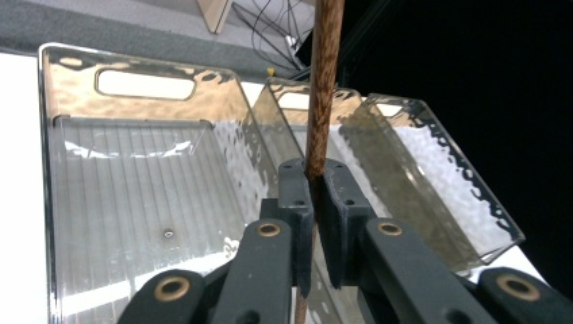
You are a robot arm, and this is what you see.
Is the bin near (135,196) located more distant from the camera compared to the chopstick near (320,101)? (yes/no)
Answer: yes
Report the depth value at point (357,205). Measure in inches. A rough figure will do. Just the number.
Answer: 3
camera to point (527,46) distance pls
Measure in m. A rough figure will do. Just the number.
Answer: 0.97
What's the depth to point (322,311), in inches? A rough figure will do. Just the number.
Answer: 8
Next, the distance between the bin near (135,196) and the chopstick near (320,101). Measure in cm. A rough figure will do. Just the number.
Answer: 22
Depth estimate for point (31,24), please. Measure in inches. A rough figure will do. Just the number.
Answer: 45
